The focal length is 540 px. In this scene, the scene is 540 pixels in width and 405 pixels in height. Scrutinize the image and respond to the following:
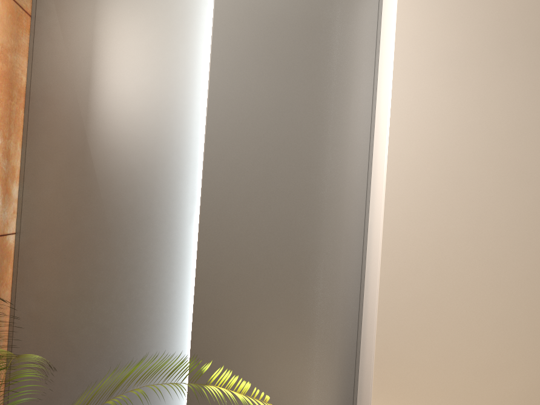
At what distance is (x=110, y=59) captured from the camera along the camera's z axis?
95.5 inches

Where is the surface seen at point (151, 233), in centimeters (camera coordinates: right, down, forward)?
(-54, 14, 244)

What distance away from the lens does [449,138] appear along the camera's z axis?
2.34m

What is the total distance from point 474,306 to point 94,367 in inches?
67.4

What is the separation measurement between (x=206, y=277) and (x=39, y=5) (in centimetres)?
142

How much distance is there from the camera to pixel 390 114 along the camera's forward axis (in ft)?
7.61

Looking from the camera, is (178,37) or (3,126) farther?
(178,37)

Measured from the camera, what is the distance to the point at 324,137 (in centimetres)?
247

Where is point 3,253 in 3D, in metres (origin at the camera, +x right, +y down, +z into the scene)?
(-1.13, 0.22, 2.28)

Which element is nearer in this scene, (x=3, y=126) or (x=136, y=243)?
(x=3, y=126)

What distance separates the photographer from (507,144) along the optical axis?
2.37 meters

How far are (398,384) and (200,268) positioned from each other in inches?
39.0

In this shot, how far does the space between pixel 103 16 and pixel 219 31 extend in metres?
0.55

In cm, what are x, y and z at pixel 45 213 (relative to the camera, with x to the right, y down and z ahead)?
(-101, 5, 240)

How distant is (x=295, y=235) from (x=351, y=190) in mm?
342

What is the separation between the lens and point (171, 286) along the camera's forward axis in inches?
96.6

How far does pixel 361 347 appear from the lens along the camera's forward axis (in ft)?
8.26

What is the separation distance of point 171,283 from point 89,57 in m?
1.09

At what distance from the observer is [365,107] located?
253 centimetres

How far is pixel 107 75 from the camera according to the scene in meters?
2.42

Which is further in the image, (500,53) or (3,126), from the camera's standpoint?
(500,53)
